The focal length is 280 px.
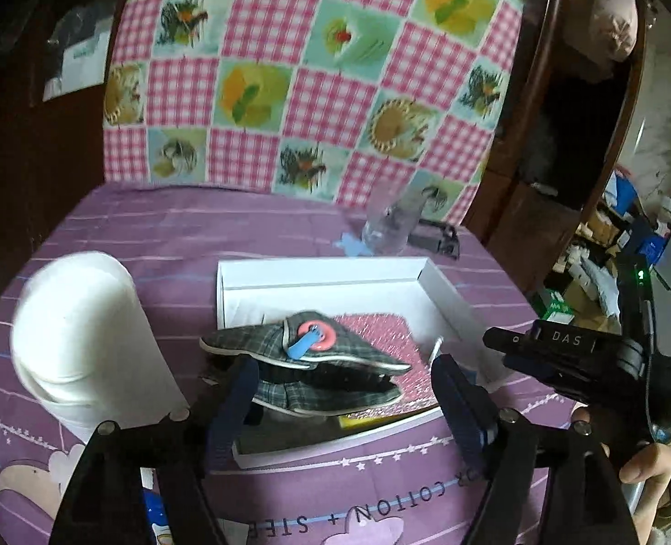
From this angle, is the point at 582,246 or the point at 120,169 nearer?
the point at 120,169

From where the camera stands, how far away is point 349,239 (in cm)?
44.3

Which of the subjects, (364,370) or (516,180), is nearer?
(364,370)

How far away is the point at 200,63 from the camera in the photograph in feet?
1.009

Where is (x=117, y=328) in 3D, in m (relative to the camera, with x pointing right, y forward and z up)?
(-0.087, 0.086, -0.021)

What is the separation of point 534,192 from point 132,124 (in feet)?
2.864

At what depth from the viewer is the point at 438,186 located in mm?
520

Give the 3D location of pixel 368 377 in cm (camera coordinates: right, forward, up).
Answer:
(2.1, 17.3, -6.8)

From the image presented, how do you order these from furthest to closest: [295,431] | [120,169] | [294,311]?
1. [120,169]
2. [294,311]
3. [295,431]

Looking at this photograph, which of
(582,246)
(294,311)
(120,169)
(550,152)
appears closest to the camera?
(294,311)

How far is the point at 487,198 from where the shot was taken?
574mm

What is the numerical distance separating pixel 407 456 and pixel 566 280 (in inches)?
47.78

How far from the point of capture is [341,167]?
0.481 metres

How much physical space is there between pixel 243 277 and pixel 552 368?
0.322 meters

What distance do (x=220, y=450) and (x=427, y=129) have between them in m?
0.501

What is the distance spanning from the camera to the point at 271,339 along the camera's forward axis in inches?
6.42

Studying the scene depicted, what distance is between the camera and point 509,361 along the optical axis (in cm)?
21.3

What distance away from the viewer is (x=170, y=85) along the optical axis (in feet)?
1.054

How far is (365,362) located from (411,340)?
100 mm

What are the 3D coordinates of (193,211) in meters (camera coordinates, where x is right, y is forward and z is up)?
(-0.234, 0.415, 0.101)

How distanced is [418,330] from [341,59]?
39.2 centimetres

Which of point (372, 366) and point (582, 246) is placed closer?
point (372, 366)

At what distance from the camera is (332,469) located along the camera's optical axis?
0.581ft
